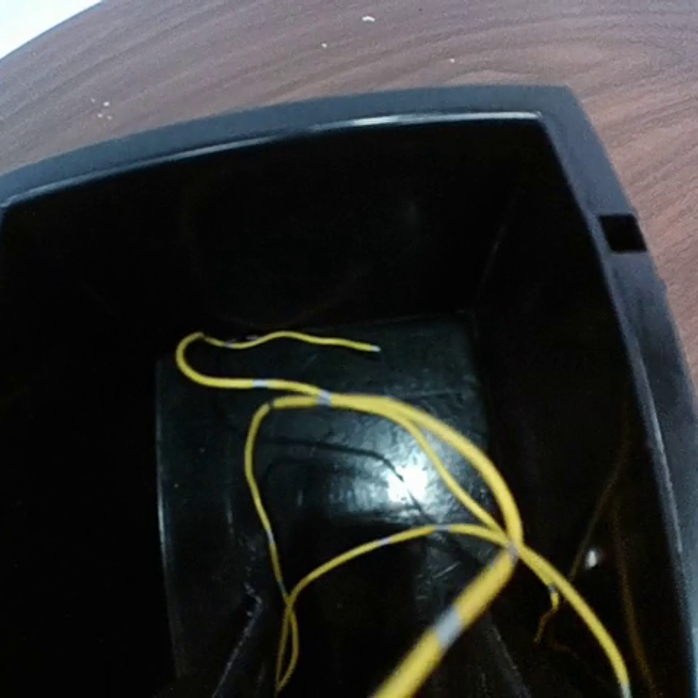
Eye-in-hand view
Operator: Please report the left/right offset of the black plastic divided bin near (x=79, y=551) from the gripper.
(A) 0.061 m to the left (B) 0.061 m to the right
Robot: A
